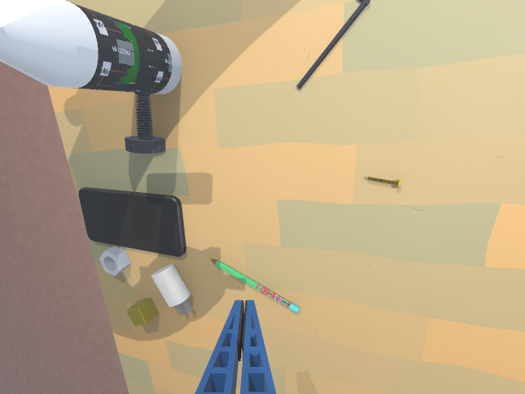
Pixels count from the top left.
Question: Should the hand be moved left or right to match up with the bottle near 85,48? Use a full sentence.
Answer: From the hand's current position, the bottle near 85,48 is to the left.

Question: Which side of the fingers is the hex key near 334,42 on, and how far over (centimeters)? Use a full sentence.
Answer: To be in line with the hex key near 334,42, the fingertips should slide 6.6 cm right.

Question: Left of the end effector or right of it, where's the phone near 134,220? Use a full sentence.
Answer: With respect to the fingers, the phone near 134,220 is located on the left.

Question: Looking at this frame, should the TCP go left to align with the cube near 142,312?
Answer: yes

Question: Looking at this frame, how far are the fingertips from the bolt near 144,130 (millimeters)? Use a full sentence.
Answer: The gap from the gripper tips to the bolt near 144,130 is around 208 mm.

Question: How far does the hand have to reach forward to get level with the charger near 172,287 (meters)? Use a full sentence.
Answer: Along where the gripper points, the separation between its tips and the charger near 172,287 is 0.156 m.

